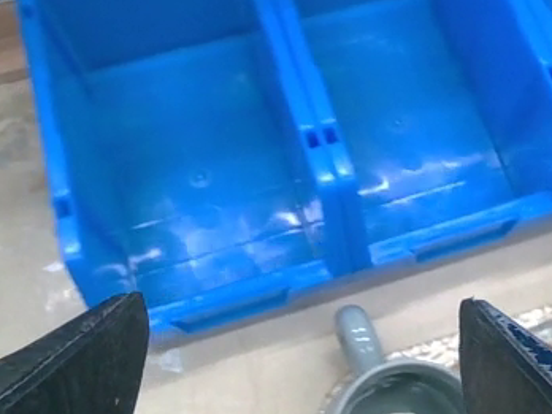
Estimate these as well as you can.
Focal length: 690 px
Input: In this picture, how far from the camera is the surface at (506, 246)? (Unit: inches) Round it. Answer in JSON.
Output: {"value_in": 19}
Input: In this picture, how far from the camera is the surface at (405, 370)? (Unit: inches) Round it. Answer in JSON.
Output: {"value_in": 15}
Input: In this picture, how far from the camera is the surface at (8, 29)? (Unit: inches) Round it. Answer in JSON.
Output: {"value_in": 22}
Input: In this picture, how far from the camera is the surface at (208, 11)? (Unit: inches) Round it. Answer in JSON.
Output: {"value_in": 20}
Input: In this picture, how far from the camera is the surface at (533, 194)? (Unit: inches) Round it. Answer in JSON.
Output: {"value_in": 17}
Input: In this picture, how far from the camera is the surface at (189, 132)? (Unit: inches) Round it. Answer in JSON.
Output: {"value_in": 20}
